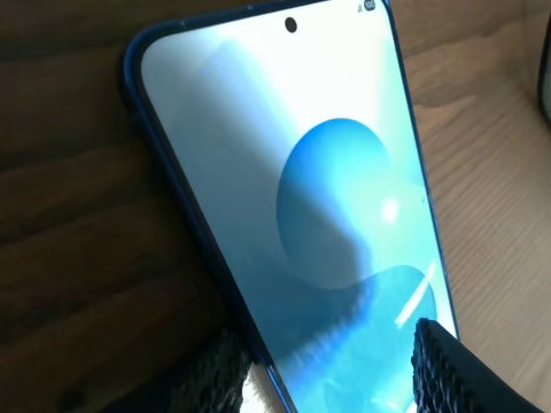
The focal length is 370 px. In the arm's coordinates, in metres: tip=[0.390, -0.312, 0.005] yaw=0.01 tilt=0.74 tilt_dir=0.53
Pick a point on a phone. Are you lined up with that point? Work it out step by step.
Phone: at (268, 95)
Where the gripper would land if lowered vertically: (313, 330)
Gap right in the image ≈ -0.012 m
Gap up in the image ≈ 0.060 m
Image right, in the arm's axes = (cos(yaw), sin(yaw)) = (cos(0.01), sin(0.01)) = (1.000, 0.010)
Image up, in the arm's axes = (-sin(yaw), cos(yaw)) = (-0.010, 1.000)
Move = gap right × image right + gap up × image up = -0.012 × (1.000, 0.010) + 0.060 × (-0.010, 1.000) = (-0.013, 0.060) m
New position = tip + move = (0.390, -0.312) + (-0.013, 0.060) = (0.377, -0.252) m
Distance to move = √((-0.013)² + 0.060²) = 0.061 m
Lined up (within 0.02 m)? 0.061 ≥ 0.02, so no
